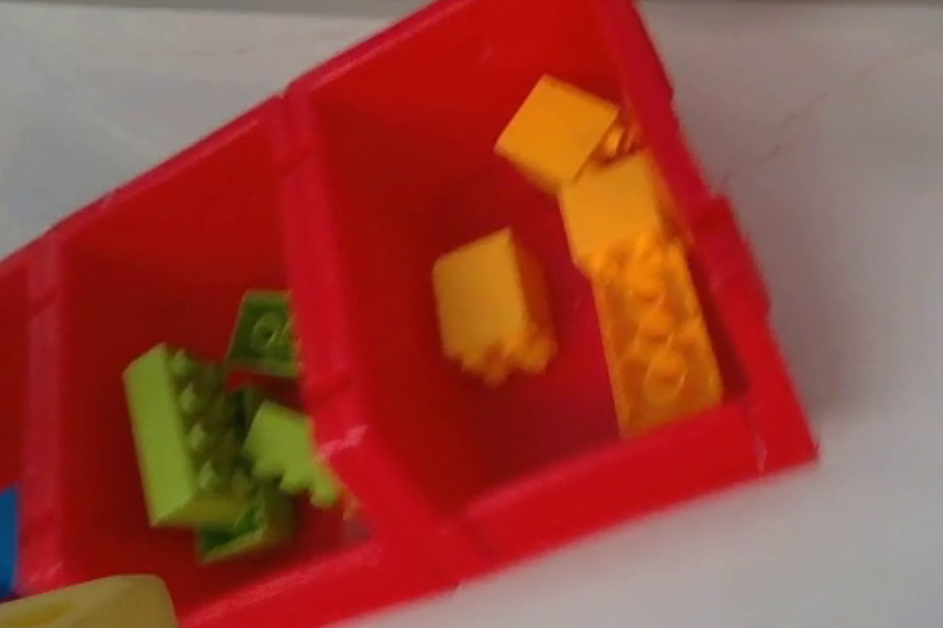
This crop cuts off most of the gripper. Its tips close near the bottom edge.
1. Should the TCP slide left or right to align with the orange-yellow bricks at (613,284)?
right
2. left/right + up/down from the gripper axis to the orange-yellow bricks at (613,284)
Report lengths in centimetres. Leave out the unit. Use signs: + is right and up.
(1.5, -3.3)
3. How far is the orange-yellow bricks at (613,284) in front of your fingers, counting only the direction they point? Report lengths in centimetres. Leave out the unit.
17.8
